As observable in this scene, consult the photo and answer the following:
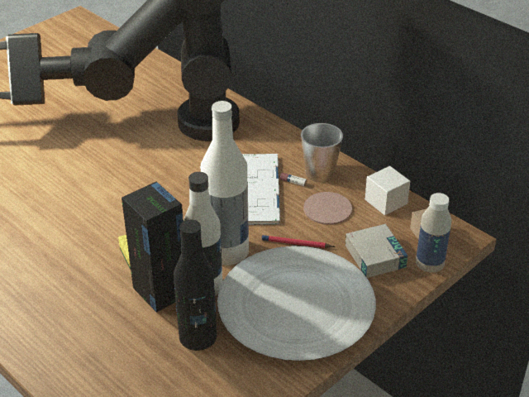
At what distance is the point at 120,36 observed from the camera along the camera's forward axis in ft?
5.795

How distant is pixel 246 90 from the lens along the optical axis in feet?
7.877

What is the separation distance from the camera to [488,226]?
78.71 inches

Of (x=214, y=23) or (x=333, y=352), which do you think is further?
(x=214, y=23)

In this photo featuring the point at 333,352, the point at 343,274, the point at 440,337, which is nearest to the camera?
the point at 333,352

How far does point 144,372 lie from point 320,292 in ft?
1.055

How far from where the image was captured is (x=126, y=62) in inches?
69.72

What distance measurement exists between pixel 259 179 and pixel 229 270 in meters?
0.243

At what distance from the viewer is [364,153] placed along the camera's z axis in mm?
2183

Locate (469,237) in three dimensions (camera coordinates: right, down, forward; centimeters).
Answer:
(36.2, 7.0, 166.2)

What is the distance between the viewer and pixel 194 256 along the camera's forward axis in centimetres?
135.5

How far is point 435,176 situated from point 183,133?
56.2 cm

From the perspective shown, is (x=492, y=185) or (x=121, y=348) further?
(x=492, y=185)

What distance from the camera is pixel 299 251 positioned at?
161.4 centimetres

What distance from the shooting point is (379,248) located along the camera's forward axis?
159.8cm

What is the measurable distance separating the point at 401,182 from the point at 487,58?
1.034 feet

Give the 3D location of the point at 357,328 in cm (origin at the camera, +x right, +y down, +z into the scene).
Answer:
(14.6, 20.5, 147.8)
